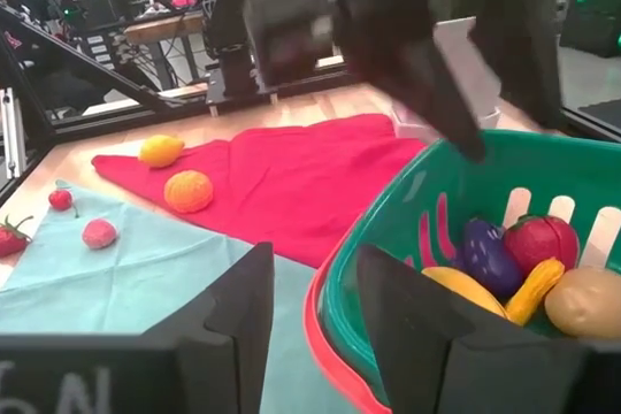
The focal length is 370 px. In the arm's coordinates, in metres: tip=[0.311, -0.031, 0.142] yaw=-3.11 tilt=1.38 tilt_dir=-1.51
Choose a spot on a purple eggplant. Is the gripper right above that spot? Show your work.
Purple eggplant: at (491, 266)
Spot straight below the gripper: below the picture
Offset right in the picture: about 0.115 m
Offset up in the picture: about 0.109 m
Picture right, in the arm's axes = (cos(yaw), sin(yaw)) = (cos(-3.11), sin(-3.11)) = (-1.000, -0.032)
Picture up, in the arm's axes = (-sin(yaw), cos(yaw)) = (0.032, -1.000)
Move = offset right * picture right + offset up * picture up = 0.115 * (-1.000, -0.032) + 0.109 * (0.032, -1.000) = (-0.112, -0.113) m
Target = tip + move = (0.311, -0.031) + (-0.112, -0.113) = (0.199, -0.144) m
Length of the move = sqrt((-0.112)^2 + (-0.113)^2) = 0.159 m
Lined up (within 0.02 m)? 0.159 >= 0.02, so no
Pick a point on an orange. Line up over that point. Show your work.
Orange: at (189, 188)
Spot straight below the gripper: below the picture
Offset right in the picture: about -0.130 m
Offset up in the picture: about 0.270 m
Picture right, in the arm's axes = (cos(yaw), sin(yaw)) = (cos(-3.11), sin(-3.11)) = (-1.000, -0.032)
Picture up, in the arm's axes = (-sin(yaw), cos(yaw)) = (0.032, -1.000)
Move = offset right * picture right + offset up * picture up = -0.130 * (-1.000, -0.032) + 0.270 * (0.032, -1.000) = (0.139, -0.266) m
Target = tip + move = (0.311, -0.031) + (0.139, -0.266) = (0.450, -0.297) m
Length of the move = sqrt(0.139^2 + (-0.266)^2) = 0.300 m
Lined up before moving (within 0.02 m)? 0.300 >= 0.02, so no
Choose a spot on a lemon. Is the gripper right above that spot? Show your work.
Lemon: at (161, 148)
Spot straight below the gripper: below the picture
Offset right in the picture: about -0.188 m
Offset up in the picture: about 0.376 m
Picture right, in the arm's axes = (cos(yaw), sin(yaw)) = (cos(-3.11), sin(-3.11)) = (-1.000, -0.032)
Picture up, in the arm's axes = (-sin(yaw), cos(yaw)) = (0.032, -1.000)
Move = offset right * picture right + offset up * picture up = -0.188 * (-1.000, -0.032) + 0.376 * (0.032, -1.000) = (0.200, -0.370) m
Target = tip + move = (0.311, -0.031) + (0.200, -0.370) = (0.511, -0.401) m
Length of the move = sqrt(0.200^2 + (-0.370)^2) = 0.421 m
Lined up (within 0.02 m)? 0.421 >= 0.02, so no
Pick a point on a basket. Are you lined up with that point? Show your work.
Basket: at (445, 190)
Spot straight below the gripper: below the picture
Offset right in the picture: about 0.098 m
Offset up in the picture: about 0.157 m
Picture right, in the arm's axes = (cos(yaw), sin(yaw)) = (cos(-3.11), sin(-3.11)) = (-1.000, -0.032)
Picture up, in the arm's axes = (-sin(yaw), cos(yaw)) = (0.032, -1.000)
Move = offset right * picture right + offset up * picture up = 0.098 * (-1.000, -0.032) + 0.157 * (0.032, -1.000) = (-0.093, -0.160) m
Target = tip + move = (0.311, -0.031) + (-0.093, -0.160) = (0.218, -0.191) m
Length of the move = sqrt((-0.093)^2 + (-0.160)^2) = 0.185 m
Lined up (within 0.02 m)? 0.185 >= 0.02, so no
